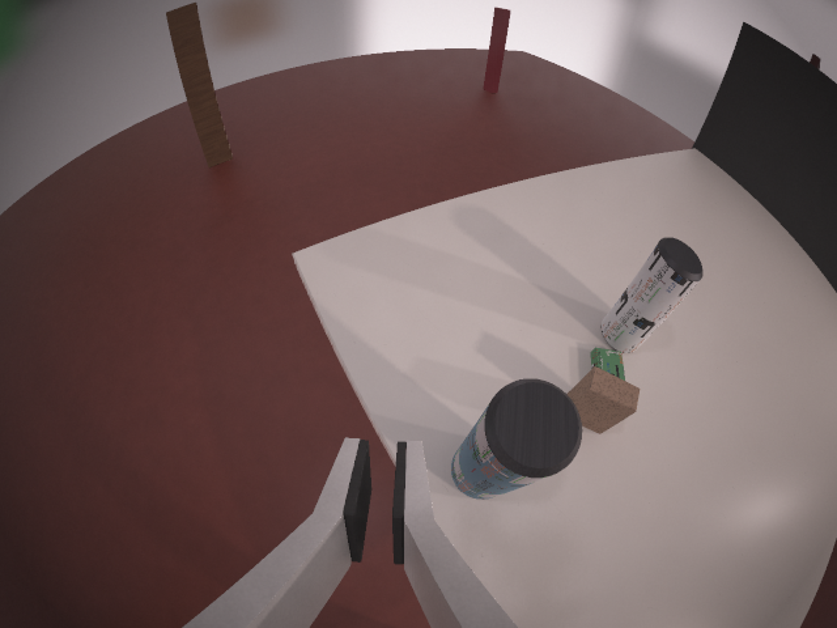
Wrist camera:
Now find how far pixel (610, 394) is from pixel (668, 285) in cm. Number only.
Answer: 11.1
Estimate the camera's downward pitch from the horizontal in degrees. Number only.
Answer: 55
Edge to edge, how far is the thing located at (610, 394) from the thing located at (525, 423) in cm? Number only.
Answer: 6.4
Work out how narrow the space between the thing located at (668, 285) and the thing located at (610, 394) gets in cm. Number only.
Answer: 7.7
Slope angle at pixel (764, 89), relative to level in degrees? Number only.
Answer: 90
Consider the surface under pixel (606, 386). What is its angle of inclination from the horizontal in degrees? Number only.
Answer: 1
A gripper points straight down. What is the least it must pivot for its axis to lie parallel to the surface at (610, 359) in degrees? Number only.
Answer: 90
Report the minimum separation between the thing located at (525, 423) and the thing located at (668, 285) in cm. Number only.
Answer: 17.1
